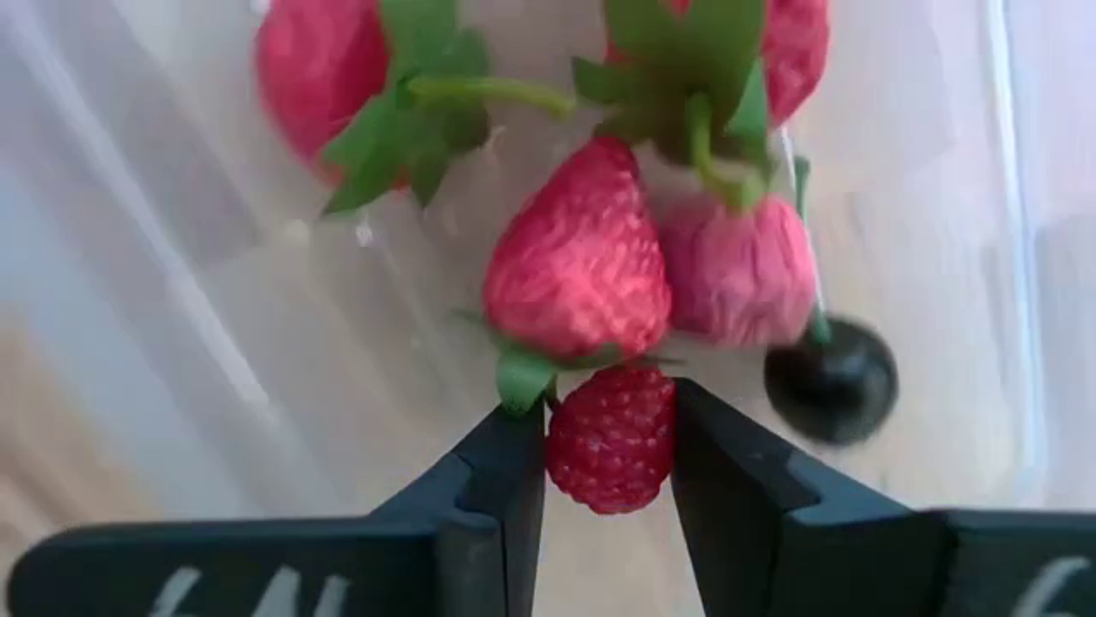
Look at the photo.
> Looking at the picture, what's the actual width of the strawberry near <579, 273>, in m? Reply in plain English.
Edge to edge, the strawberry near <579, 273> spans 0.028 m.
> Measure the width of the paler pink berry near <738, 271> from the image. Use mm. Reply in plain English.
The physical width of the paler pink berry near <738, 271> comes out to 23 mm.
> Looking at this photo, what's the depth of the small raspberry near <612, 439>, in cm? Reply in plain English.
The depth of the small raspberry near <612, 439> is 9.2 cm.
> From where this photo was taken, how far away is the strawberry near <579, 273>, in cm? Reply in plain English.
Measured from the camera, the strawberry near <579, 273> is 8.4 cm away.
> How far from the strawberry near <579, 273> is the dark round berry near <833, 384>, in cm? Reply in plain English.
Going straight from the dark round berry near <833, 384> to the strawberry near <579, 273> covers 5.7 cm.
